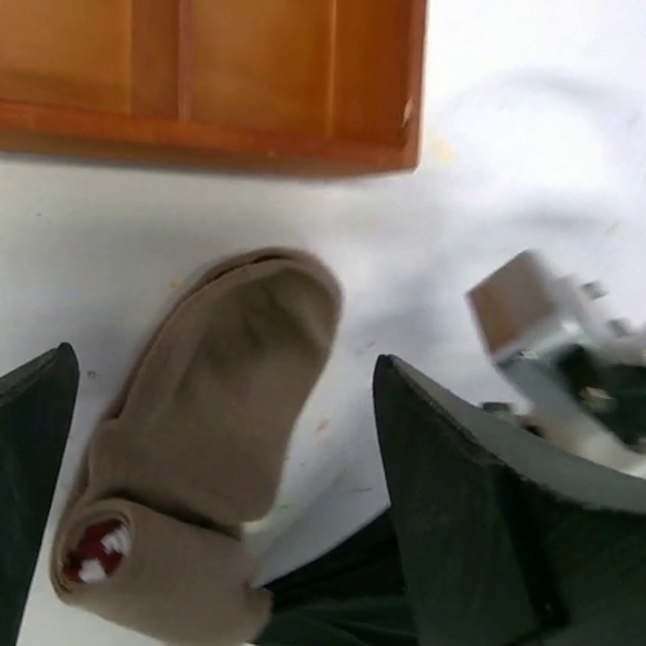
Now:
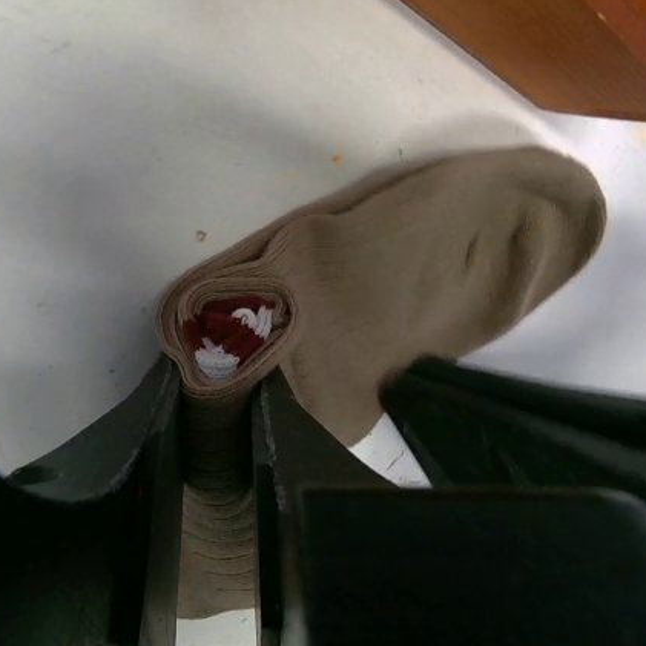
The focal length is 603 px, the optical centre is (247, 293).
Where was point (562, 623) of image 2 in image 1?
on the gripper
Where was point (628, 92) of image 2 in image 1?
[351, 168]
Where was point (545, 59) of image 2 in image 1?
[285, 167]
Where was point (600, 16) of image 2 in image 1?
[270, 153]
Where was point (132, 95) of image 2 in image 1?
[5, 308]
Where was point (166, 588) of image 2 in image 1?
on the gripper
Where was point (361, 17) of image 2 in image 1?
[149, 190]
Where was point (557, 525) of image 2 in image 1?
on the gripper
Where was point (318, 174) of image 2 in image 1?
[164, 300]
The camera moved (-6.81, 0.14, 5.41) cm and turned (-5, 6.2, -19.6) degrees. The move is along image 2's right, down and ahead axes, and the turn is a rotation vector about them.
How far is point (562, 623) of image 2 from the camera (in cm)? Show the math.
Match in image 1: it moves with the camera, so can't triangulate
Depth by eye: about 3.0 cm
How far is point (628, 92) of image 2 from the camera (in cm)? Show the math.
Match in image 1: (351, 168)
Lens distortion: small
Without the rotation = (351, 168) rotated by (5, -6.2, 19.6) degrees = (332, 147)
Parallax in x = 332 - 628 = -296 px
Pixels from centre = 332 - 247 = 85 px
Depth = (focal length * move right - pixels from centre * move ahead) / parallax = (603 * (-6.81) - 85 * 5.41) / (-296) = (-4106.43 - 459.85) / (-296) = -4566.28 / (-296) = 15.4 cm
